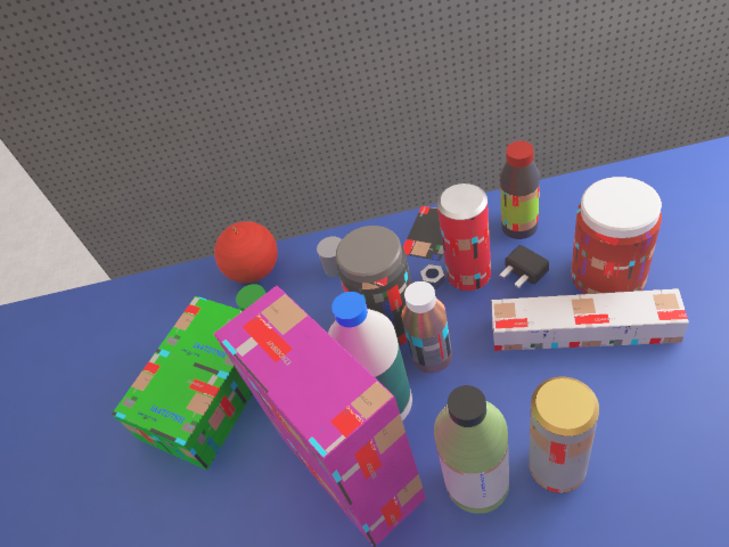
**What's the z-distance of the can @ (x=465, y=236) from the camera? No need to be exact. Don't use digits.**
Seventy centimetres

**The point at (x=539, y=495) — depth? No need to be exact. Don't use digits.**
Sixty-two centimetres

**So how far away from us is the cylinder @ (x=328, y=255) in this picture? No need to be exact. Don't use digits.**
Eighty centimetres

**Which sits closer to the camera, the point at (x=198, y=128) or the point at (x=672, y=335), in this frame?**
The point at (x=672, y=335)

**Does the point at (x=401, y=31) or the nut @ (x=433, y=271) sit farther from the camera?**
The point at (x=401, y=31)

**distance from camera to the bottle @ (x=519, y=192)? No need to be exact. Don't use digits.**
Seventy-five centimetres

